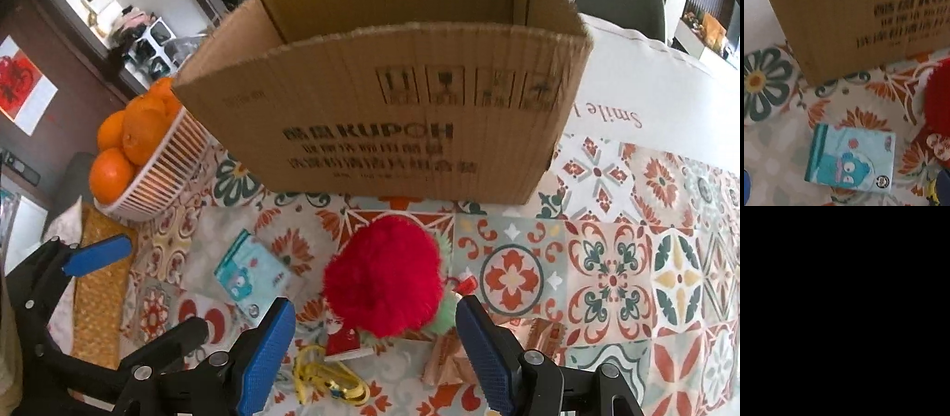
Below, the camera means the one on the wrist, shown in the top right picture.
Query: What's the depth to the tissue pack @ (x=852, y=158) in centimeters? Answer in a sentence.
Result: From the lens, the tissue pack @ (x=852, y=158) is about 18.8 centimeters away.
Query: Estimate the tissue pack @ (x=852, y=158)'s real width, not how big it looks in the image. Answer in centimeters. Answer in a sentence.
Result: The tissue pack @ (x=852, y=158) is approximately 7.0 centimeters in width.
